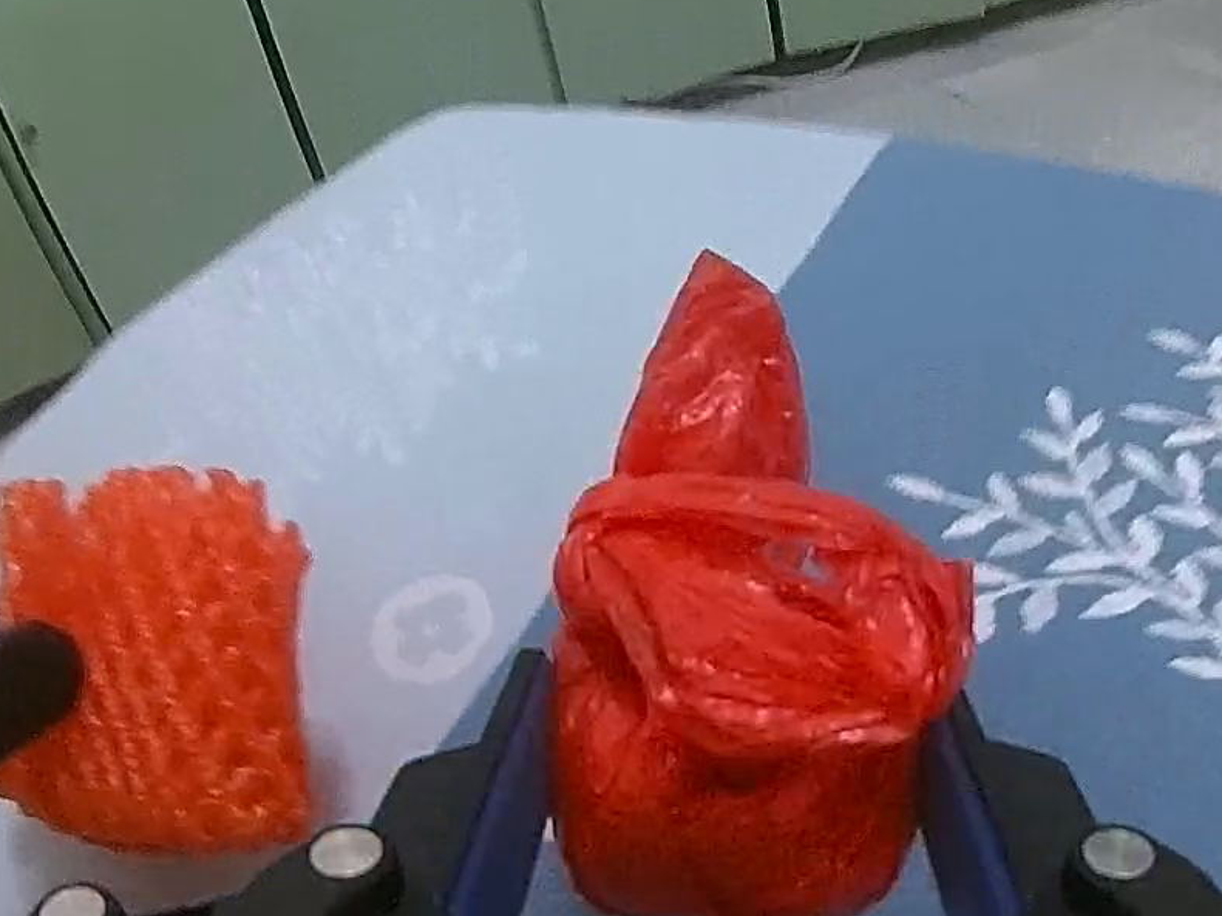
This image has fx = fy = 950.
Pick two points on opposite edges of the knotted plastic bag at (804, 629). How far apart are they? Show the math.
True size ≈ 4.9 cm
Edges: (559, 550), (962, 680)
Size in pixels = √((962 - 559)² + (680 - 550)²) = 423 px
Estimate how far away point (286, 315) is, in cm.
34.2
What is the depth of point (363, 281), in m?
0.351
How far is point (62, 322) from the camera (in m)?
1.249
